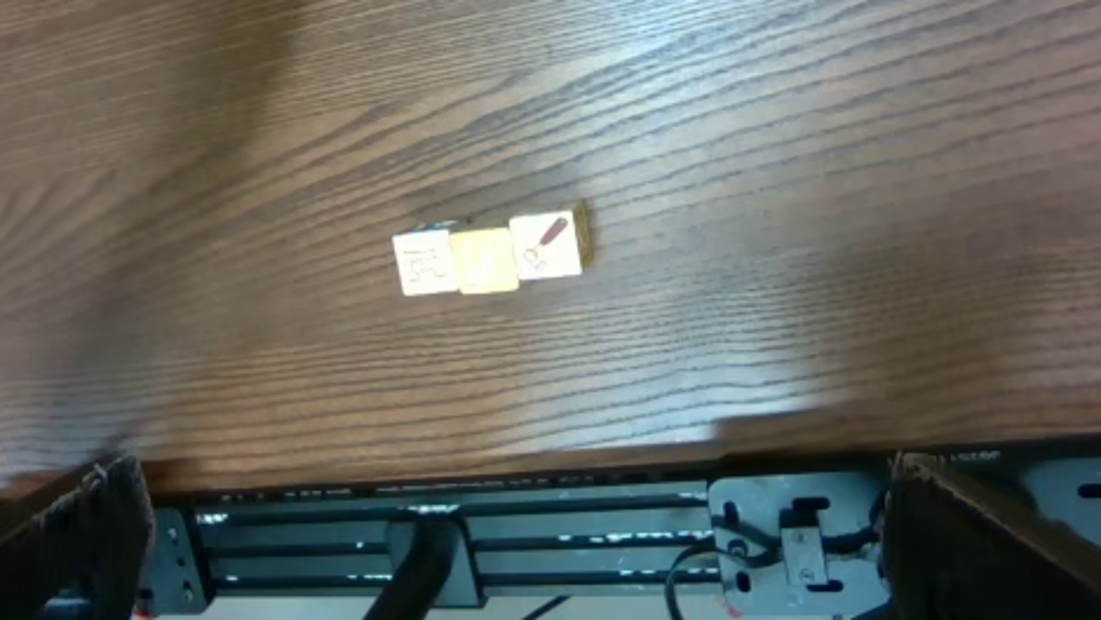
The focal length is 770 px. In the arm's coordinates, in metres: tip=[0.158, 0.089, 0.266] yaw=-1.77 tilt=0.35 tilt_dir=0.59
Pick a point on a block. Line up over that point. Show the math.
Block: pixel (480, 245)
Going straight down, the gripper lands at: (664, 184)
Offset right in the image ≈ -0.082 m
Offset up in the image ≈ -0.029 m
Image right, in the arm's axes = (cos(yaw), sin(yaw)) = (cos(-1.77), sin(-1.77)) = (-0.198, -0.980)
Image up, in the arm's axes = (-sin(yaw), cos(yaw)) = (0.980, -0.198)
Move = offset right × image right + offset up × image up = -0.082 × (-0.198, -0.980) + (-0.029) × (0.980, -0.198) = (-0.012, 0.086) m
New position = tip + move = (0.158, 0.089) + (-0.012, 0.086) = (0.146, 0.175) m
Distance to move = √((-0.012)² + 0.086²) = 0.087 m
Already lined up (within 0.02 m)? 0.087 ≥ 0.02, so no
